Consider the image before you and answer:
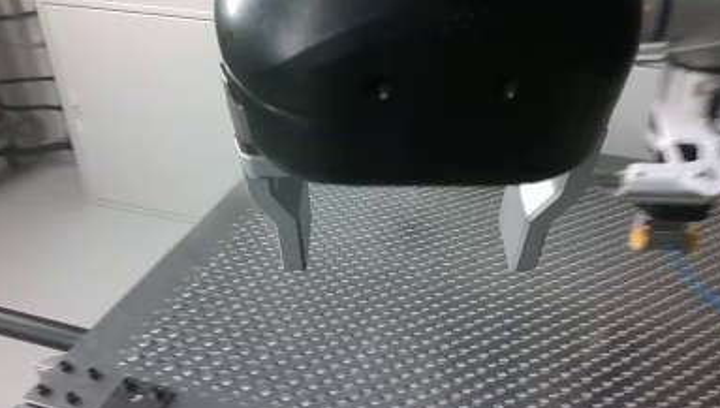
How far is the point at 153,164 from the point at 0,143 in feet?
2.410

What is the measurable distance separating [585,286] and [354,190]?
0.347 meters

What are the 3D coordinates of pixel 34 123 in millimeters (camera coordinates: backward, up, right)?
(-2201, 305, -1231)

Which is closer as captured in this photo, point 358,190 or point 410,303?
point 410,303

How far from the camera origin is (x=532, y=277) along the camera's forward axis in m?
0.686

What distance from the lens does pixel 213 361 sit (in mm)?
555

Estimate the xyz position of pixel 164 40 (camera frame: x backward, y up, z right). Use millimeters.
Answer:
(-1613, 452, -541)

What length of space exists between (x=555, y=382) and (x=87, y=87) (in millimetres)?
1661

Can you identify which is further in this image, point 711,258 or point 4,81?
point 4,81

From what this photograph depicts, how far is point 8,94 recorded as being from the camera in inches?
84.76

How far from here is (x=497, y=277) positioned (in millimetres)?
683

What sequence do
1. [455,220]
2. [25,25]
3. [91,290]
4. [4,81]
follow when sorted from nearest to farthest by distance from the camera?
[455,220], [91,290], [25,25], [4,81]

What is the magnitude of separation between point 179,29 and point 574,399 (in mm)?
1423

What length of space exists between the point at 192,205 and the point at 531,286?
142.6 cm

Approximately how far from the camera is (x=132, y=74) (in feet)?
5.551

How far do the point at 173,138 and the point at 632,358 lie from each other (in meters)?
1.501

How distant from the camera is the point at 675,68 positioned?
493 millimetres

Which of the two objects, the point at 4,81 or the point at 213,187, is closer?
the point at 213,187

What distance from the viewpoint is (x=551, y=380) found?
0.551m

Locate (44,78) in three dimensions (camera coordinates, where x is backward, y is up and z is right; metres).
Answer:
(-2.080, 0.448, -1.126)

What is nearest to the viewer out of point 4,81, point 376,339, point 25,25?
point 376,339

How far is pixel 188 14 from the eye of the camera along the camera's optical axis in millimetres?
1558

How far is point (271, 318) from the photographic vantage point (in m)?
0.610
